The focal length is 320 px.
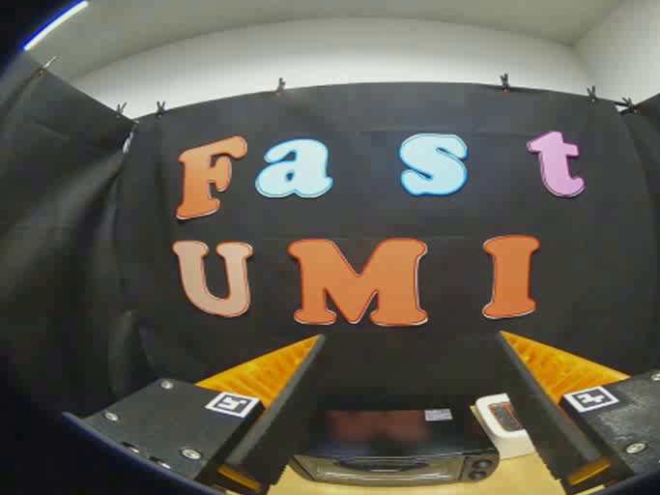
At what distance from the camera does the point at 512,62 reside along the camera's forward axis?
156.5cm

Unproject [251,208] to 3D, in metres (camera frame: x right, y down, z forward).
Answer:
(-0.251, -0.135, 0.972)

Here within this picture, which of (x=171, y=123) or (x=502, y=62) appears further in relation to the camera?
(x=502, y=62)

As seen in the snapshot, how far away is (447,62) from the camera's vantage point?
5.330 ft

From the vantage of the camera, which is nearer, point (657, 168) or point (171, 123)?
point (657, 168)

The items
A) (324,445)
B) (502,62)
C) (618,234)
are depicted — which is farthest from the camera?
(502,62)

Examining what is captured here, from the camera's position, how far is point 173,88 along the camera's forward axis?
6.035ft

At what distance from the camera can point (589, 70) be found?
4.779 ft

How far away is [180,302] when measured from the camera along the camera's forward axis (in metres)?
1.02

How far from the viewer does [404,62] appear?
1662mm

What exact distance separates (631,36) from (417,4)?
1678 mm

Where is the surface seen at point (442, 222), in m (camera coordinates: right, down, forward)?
(0.312, -0.079, 0.844)

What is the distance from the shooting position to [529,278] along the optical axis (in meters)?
0.78

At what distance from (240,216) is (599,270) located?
1167 mm

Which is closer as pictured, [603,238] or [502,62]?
[603,238]

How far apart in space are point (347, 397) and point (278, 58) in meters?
2.19

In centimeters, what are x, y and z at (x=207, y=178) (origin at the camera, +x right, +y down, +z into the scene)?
(-43.9, -25.9, 102.1)

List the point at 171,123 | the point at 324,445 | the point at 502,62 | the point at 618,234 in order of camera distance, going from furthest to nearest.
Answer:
1. the point at 502,62
2. the point at 171,123
3. the point at 618,234
4. the point at 324,445

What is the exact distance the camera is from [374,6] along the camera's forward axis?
1.64m

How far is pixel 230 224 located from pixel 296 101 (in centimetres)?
51.3

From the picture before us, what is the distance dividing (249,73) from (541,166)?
1881 mm

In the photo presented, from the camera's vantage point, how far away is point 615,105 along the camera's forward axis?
72.4cm

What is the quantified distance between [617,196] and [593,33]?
7.204 feet
